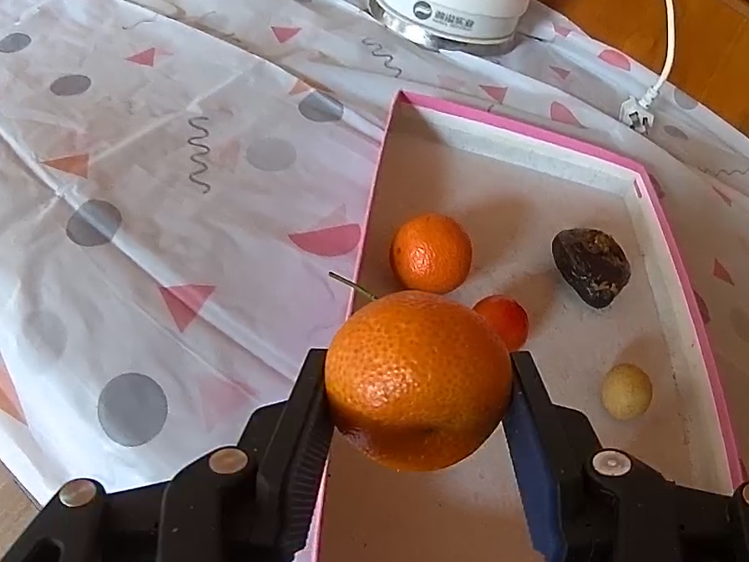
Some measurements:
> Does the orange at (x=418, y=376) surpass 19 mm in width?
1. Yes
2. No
1
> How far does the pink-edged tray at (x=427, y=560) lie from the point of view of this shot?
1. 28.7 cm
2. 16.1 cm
2
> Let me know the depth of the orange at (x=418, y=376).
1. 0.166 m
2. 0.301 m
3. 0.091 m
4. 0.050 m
3
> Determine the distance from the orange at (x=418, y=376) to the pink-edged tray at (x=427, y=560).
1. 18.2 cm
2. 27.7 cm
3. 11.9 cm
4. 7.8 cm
3
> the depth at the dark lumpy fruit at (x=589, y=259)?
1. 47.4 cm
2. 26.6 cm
2
